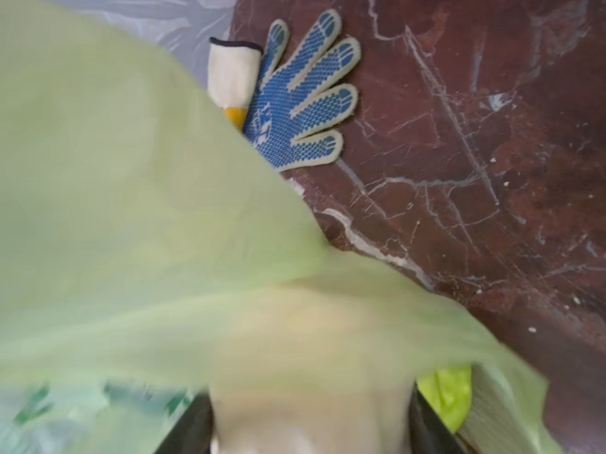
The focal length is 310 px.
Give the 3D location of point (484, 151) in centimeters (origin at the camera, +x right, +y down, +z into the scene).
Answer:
(11.2, -4.4, 18.9)

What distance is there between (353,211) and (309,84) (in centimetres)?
12.4

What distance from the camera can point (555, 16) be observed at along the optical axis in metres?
0.16

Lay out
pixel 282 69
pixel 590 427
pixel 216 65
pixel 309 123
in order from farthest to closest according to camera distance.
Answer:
pixel 216 65, pixel 282 69, pixel 309 123, pixel 590 427

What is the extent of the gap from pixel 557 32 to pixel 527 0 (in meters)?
0.03

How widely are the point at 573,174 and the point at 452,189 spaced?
0.06 metres

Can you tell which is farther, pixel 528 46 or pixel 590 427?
pixel 528 46

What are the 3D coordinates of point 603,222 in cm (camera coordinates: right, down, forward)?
(14.7, -0.2, 15.0)

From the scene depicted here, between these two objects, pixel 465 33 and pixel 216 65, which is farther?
pixel 216 65

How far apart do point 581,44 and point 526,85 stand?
27 mm

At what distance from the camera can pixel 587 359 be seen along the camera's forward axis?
6.04 inches

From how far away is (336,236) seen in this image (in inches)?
10.73

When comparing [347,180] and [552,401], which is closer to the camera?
[552,401]

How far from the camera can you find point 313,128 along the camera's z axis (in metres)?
0.29

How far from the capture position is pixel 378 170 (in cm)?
24.3

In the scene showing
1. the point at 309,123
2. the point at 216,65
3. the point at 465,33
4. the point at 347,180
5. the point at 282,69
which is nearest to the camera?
the point at 465,33

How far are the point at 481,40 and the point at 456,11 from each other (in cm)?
2.9

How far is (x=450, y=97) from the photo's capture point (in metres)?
0.20

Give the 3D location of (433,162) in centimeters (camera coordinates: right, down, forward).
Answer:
(9.0, -4.2, 21.2)

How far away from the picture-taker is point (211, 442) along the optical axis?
83 mm

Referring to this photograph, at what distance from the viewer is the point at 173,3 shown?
1.408ft

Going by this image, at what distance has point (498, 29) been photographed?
7.26 inches

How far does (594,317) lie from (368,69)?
0.696ft
